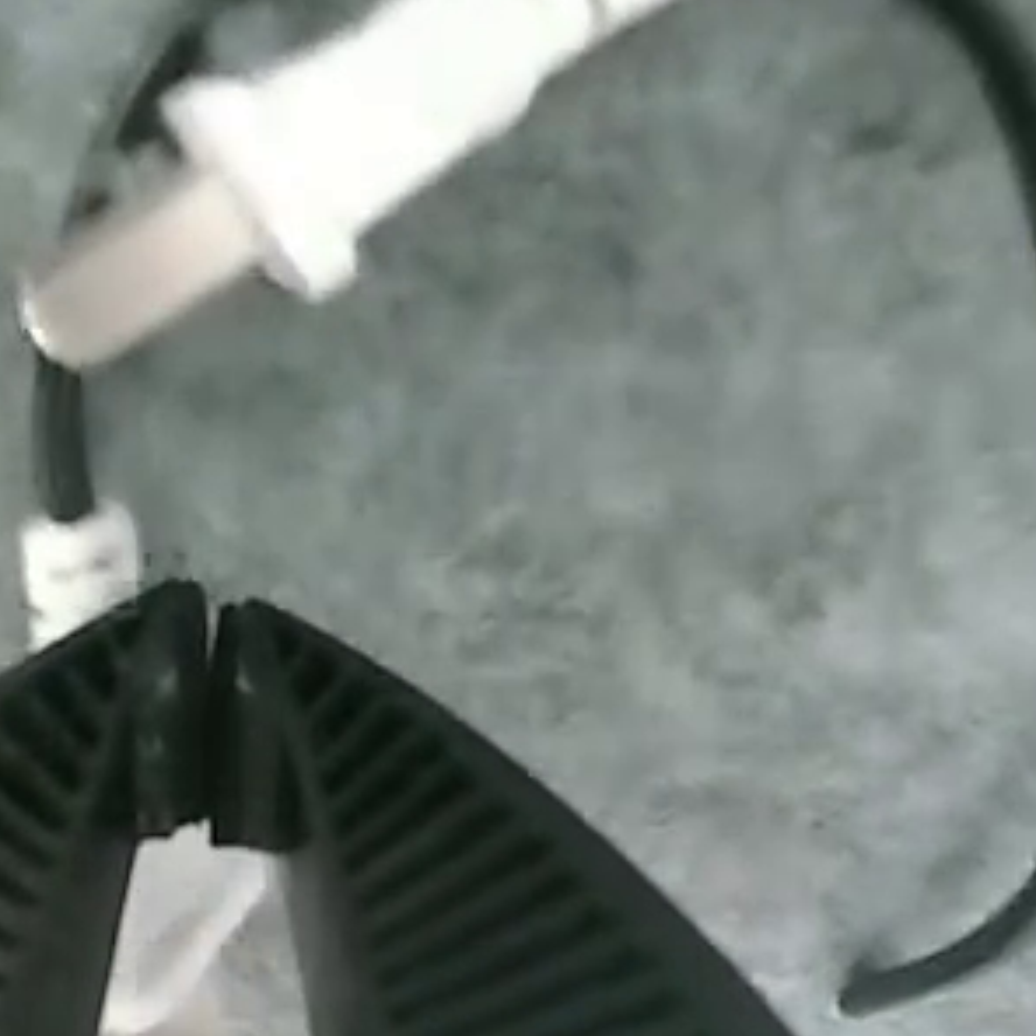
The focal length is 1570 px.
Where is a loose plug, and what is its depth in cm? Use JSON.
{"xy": [411, 71], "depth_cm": 10.6}
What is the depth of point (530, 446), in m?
0.131
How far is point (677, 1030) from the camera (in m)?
0.084
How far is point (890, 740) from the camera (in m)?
0.144
